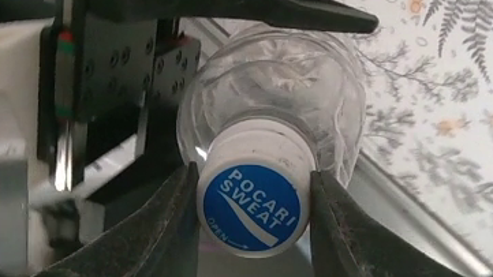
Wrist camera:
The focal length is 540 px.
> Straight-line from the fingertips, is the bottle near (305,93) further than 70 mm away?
No.
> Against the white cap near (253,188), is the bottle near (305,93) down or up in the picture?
Up.
